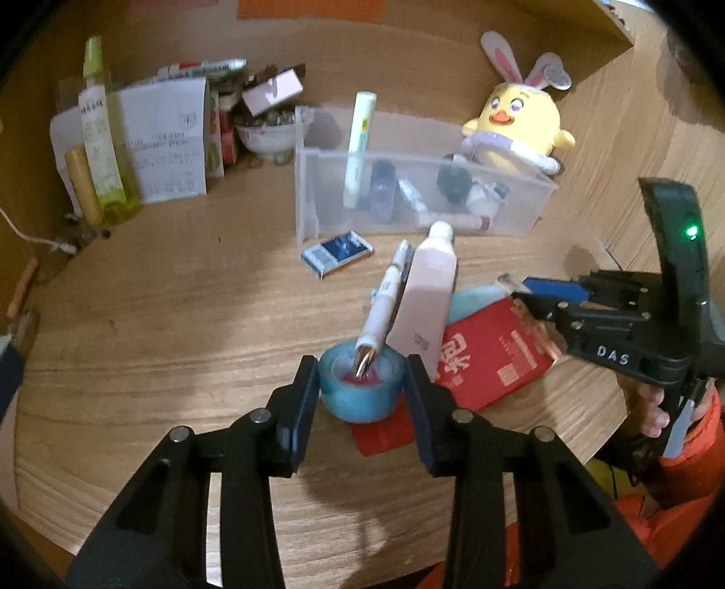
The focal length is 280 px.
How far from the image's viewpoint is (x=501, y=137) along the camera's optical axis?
0.32 m

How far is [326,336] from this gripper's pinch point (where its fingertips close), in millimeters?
39

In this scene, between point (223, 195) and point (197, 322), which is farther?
point (223, 195)

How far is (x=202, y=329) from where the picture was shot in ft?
0.50

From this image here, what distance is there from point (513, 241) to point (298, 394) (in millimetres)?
272

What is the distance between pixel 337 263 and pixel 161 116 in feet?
0.78

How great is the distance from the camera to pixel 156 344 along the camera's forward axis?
13.9cm

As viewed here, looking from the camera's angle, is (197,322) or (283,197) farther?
(283,197)

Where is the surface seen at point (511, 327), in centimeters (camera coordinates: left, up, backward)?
(-9.0, -2.1, -14.9)

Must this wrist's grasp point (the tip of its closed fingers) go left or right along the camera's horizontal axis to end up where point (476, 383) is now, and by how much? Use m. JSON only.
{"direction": "right", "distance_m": 0.062}

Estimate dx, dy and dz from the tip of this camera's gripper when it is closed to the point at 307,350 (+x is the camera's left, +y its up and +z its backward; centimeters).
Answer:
(3.1, 0.2, -2.4)

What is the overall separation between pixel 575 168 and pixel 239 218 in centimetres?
51.1

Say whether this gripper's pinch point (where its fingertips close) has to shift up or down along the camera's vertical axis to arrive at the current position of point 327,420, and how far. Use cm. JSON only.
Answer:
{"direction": "down", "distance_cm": 2.9}

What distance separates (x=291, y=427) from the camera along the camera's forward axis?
7.4 centimetres

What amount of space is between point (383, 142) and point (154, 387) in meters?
0.34

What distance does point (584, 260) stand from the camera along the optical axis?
27.2 cm

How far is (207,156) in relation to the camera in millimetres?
263

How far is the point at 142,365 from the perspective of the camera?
0.416ft

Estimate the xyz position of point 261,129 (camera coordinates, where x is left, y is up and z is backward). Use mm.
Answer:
(118, 193, -272)

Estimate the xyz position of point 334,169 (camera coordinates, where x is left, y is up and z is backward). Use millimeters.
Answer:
(19, 84, -175)

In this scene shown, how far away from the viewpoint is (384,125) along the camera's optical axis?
0.967ft

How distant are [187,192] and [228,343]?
0.688 feet

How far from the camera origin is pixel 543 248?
0.27m

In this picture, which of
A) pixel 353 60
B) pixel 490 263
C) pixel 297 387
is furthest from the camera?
pixel 353 60

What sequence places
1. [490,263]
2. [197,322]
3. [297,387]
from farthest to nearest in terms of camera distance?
[490,263] > [197,322] > [297,387]

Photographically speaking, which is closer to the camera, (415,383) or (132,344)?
(415,383)

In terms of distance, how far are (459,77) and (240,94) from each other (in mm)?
360
